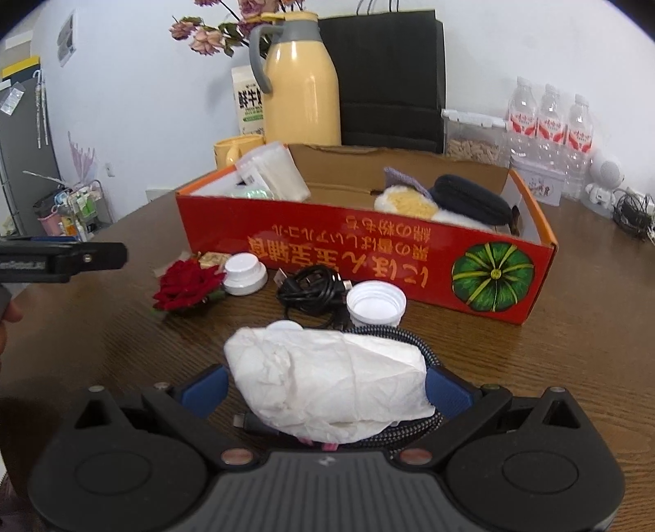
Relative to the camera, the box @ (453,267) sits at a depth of 19.6 cm.
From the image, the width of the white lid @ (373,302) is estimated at 4.2 cm.
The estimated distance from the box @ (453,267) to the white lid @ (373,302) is 6.1 cm.
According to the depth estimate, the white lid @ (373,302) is 20.9 cm from the camera.
